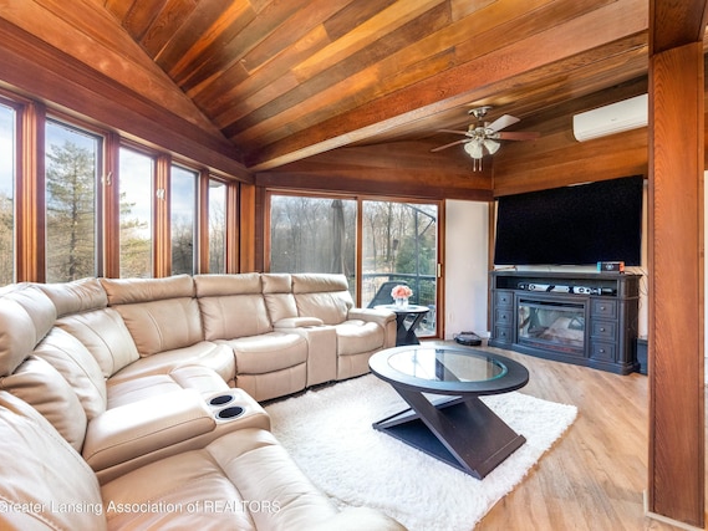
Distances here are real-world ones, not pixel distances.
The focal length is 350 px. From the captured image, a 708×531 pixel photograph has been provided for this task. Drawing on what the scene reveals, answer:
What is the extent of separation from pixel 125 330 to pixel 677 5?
11.7 feet

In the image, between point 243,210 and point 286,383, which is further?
point 243,210

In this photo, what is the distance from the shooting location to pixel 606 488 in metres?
1.86

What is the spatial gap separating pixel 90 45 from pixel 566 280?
5.26 meters

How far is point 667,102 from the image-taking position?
5.30ft

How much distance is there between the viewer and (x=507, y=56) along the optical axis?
7.13 ft

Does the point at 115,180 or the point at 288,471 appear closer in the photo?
the point at 288,471

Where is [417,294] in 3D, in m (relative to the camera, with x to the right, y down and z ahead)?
(0.97, 0.43, 5.25)

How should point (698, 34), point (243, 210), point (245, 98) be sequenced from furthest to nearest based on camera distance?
point (243, 210) > point (245, 98) > point (698, 34)

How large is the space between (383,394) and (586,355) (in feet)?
8.52

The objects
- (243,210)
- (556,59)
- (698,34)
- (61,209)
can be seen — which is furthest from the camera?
(243,210)

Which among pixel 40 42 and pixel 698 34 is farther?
pixel 40 42

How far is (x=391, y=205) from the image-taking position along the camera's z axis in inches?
199

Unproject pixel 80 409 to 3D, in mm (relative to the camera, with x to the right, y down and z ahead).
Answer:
(-1067, 563, 1353)

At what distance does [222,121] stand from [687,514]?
14.7 ft

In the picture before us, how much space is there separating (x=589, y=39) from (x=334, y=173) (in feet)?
10.3

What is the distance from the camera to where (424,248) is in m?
5.23

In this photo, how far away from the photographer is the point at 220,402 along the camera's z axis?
173cm

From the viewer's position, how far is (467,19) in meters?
2.12

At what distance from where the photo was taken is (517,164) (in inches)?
198

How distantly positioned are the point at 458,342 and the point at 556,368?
131cm

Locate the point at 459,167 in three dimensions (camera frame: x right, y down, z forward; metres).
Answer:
(1.61, -1.50, 5.24)

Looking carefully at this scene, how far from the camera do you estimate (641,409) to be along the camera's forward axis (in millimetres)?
2820
